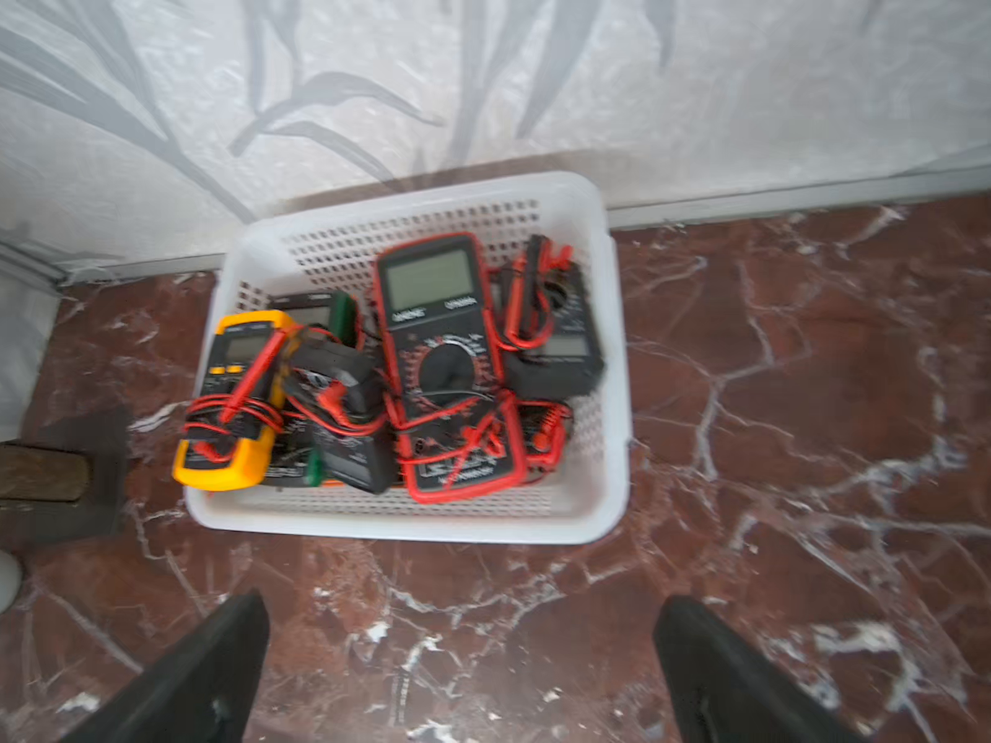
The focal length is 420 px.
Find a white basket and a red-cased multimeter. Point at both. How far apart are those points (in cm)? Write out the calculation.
White basket: pixel (300, 251), depth ≈ 42.3 cm
Red-cased multimeter: pixel (461, 444), depth ≈ 28.7 cm
Difference across the image ≈ 22.8 cm
Depth difference = 42.3 - 28.7 = 13.6 cm
Straight-line distance = √(difference across the image² + depth difference²) = √(22.8² + 13.6²) = 26.5 cm
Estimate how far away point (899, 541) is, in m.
0.31
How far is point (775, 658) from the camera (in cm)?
31.1
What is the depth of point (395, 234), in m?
0.39
